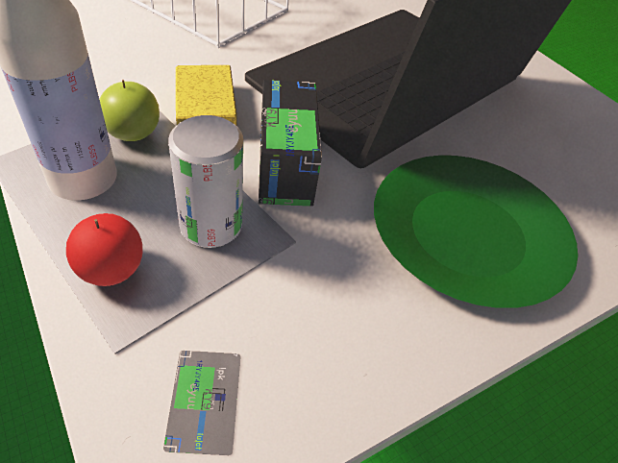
- Let me know whether the can seen at [208, 179] is farther from the camera than 0.2 meters. Reply YES or NO.
- YES.
- How much distance separates the camera from the plate seen at [476, 231]?
- Roughly 0.57 meters.
- What's the z-distance of the laptop seen at [432, 70] from the camera?
- Roughly 0.54 meters.
- Compare the depth of point [240, 288] and the card seen at [204, 403]; which is closer to the camera?
- The card seen at [204, 403].
- Verify: point [277, 65] has smaller depth from the camera than point [469, 283]. Reply YES or NO.
- NO.
- Tell me the distance between the camera and point [480, 142].
- Roughly 0.68 meters.
- Is the distance from the camera to point [134, 108] greater than the distance to point [113, 228]? Reply YES or NO.
- YES.
- What's the range from the camera to point [482, 146]?
- Roughly 0.67 meters.
